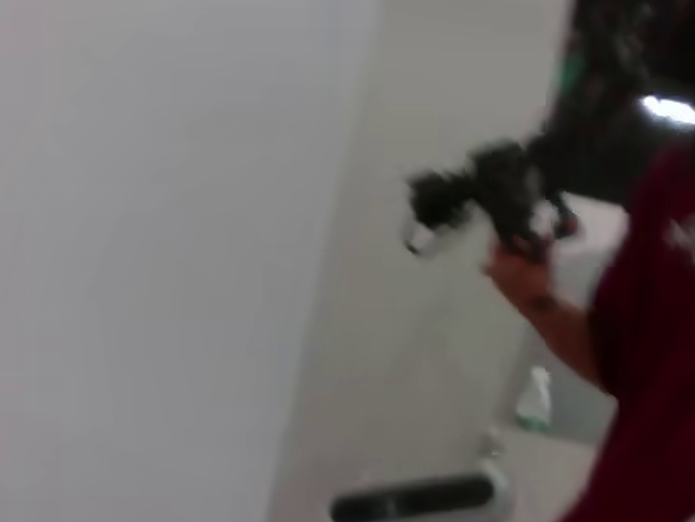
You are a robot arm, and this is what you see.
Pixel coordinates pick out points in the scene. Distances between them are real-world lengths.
distance the spot at pixel (402,14) and the spot at pixel (511,20)
=> Approximately 0.21 m.
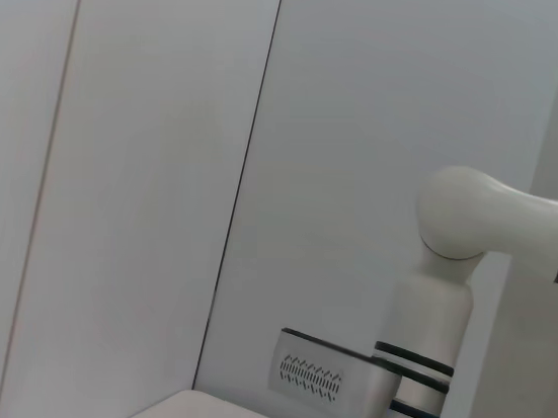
distance the spot at pixel (69,402) and the spot at pixel (331,49)
=> Approximately 0.57 m.
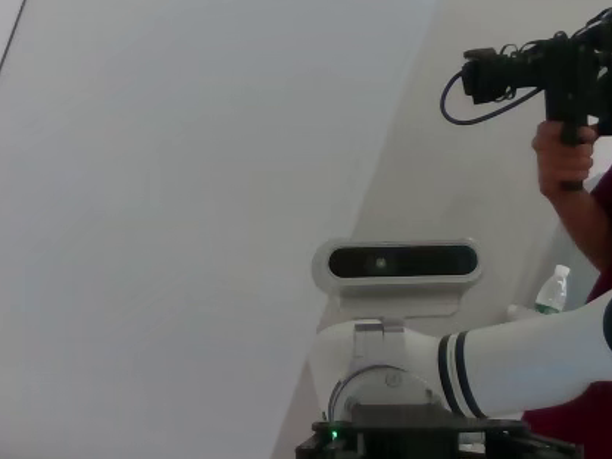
distance the spot at pixel (165,378) and the spot at pixel (287,265)
=> Approximately 0.17 m.
